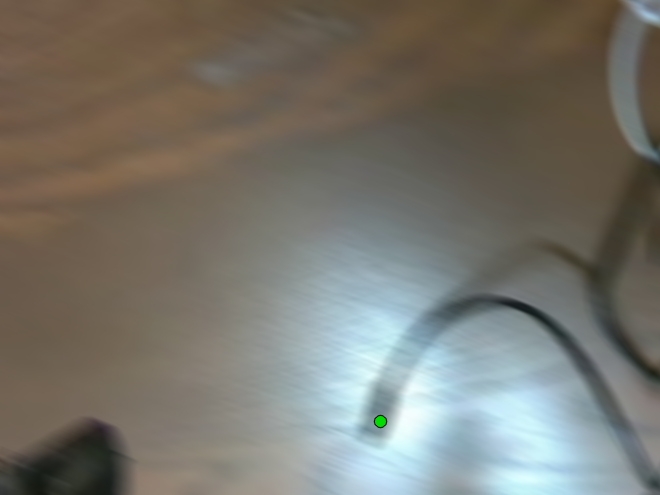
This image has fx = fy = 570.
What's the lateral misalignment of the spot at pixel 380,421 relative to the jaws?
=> 0.7 centimeters to the left
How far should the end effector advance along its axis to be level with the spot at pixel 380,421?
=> about 19.8 centimeters
